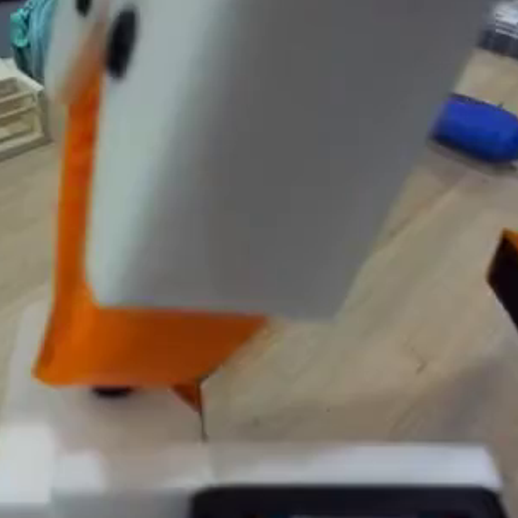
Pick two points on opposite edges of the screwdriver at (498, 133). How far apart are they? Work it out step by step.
Real size ~ 4.3 cm
Opposite edges: (487, 159), (507, 112)
Apparent size = sqrt((507 - 487)**2 + (159 - 112)**2) = 51 px
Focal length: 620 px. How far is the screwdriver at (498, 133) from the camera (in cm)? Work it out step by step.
Depth = focal length * real size / apparent size = 620 * 4.3 / 51 = 52.3 cm
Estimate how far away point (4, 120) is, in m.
0.525
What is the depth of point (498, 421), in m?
0.346
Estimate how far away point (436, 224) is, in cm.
48.8
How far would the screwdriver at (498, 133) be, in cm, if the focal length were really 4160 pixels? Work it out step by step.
Depth = focal length * real size / apparent size = 4160 * 4.3 / 51 = 350.7 cm
